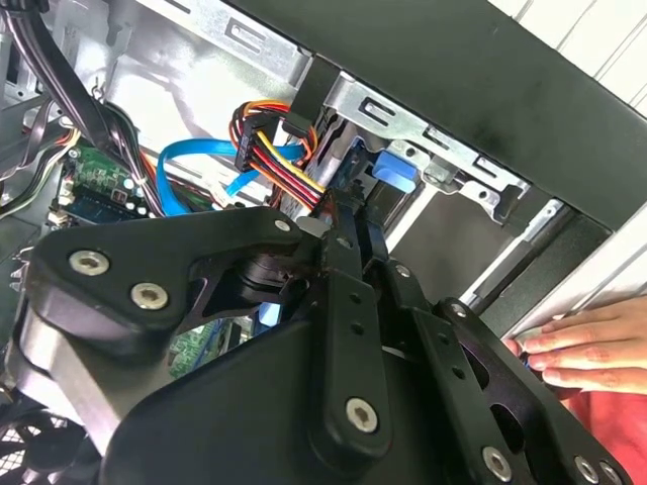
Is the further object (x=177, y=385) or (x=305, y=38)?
(x=305, y=38)

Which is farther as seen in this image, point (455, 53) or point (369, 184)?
point (369, 184)

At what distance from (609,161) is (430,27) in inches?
3.14

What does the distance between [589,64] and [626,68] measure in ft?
0.09

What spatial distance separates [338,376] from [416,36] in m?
0.10

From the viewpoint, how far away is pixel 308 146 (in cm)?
20.4

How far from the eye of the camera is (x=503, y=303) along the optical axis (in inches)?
6.70

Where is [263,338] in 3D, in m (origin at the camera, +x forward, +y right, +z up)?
(0.081, -0.012, -0.020)

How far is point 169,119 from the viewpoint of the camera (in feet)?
0.98

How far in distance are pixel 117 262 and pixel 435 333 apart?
71 mm

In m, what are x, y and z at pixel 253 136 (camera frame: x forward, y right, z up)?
(0.155, -0.027, 0.040)

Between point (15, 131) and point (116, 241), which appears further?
point (15, 131)

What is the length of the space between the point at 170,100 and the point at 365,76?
0.713ft

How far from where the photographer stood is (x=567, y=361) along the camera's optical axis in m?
0.37

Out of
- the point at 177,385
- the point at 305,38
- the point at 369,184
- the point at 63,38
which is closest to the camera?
the point at 177,385

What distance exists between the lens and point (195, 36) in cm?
27.1

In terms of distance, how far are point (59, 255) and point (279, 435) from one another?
0.05 meters

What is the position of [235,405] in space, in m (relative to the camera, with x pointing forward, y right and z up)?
(0.065, -0.014, -0.027)

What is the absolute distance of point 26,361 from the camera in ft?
0.24

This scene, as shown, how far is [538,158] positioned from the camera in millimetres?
137

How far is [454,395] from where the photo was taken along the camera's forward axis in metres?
0.08

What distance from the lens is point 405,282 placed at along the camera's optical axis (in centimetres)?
12.4

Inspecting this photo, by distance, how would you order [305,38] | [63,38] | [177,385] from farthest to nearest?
[63,38] > [305,38] > [177,385]
